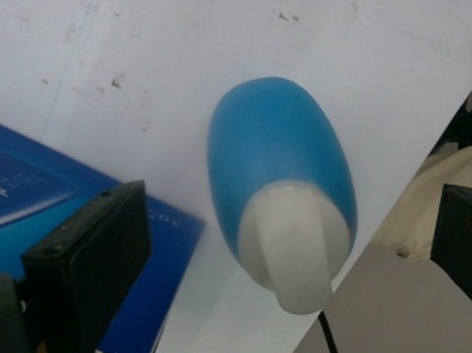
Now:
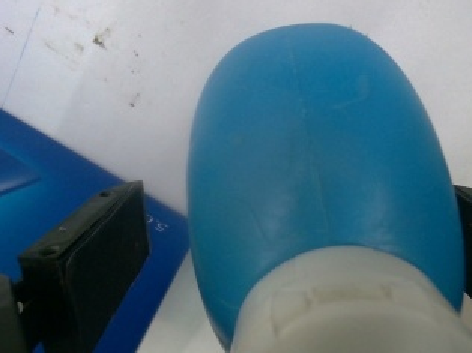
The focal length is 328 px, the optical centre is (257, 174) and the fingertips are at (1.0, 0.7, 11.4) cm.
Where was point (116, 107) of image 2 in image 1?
[132, 133]
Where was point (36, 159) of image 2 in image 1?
[76, 178]
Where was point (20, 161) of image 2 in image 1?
[65, 180]
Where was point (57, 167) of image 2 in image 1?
[93, 183]
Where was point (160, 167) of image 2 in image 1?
[170, 176]
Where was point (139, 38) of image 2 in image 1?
[147, 79]
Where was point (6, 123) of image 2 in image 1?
[47, 153]
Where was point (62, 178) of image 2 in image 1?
[98, 190]
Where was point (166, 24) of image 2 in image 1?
[167, 67]
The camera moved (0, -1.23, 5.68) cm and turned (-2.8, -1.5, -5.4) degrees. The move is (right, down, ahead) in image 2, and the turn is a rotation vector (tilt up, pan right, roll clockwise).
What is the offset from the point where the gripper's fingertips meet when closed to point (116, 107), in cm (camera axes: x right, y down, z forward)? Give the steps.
Match in image 1: (132, 133)
Lens distortion: small
Corrected for the turn = (132, 133) rotated by (2.8, 1.5, 5.4) degrees = (146, 106)
Disparity in x = 146 - 116 = 30 px
Pixels from centre = 146 - 257 = -111 px
Depth = (focal length * move right - pixels from centre * move ahead) / disparity = (328 * 0 - (-111) * 5.68) / 30 = (0 - (-630.48)) / 30 = 630.48 / 30 = 21.0 cm
Right of the camera = (x - centre x) * depth / focal length = (116 - 257) * 21.0 / 328 = -9.0 cm
Down from the camera = (y - centre y) * depth / focal length = (107 - 174) * 21.0 / 328 = -4.3 cm
From the fingertips = (right, down, depth) - fingertips = (-9.0, -4.3, 21.0) - (1.0, 0.7, 11.4) = (-10.0, -5.0, 9.6) cm
Would closing now pinch that exact spot? no
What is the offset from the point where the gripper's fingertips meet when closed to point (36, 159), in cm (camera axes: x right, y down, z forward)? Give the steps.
Match in image 1: (76, 178)
Lens distortion: small
Corrected for the turn = (76, 178) rotated by (2.8, 1.5, 5.4) degrees = (88, 146)
Disparity in x = 88 - 36 = 52 px
Pixels from centre = 88 - 257 = -169 px
Depth = (focal length * move right - pixels from centre * move ahead) / disparity = (328 * 0 - (-169) * 5.68) / 52 = (0 - (-959.92)) / 52 = 959.92 / 52 = 18.5 cm
Right of the camera = (x - centre x) * depth / focal length = (36 - 257) * 18.5 / 328 = -12.5 cm
Down from the camera = (y - centre y) * depth / focal length = (159 - 174) * 18.5 / 328 = -0.8 cm
From the fingertips = (right, down, depth) - fingertips = (-12.5, -0.8, 18.5) - (1.0, 0.7, 11.4) = (-13.5, -1.5, 7.1) cm
Would closing now pinch that exact spot? no
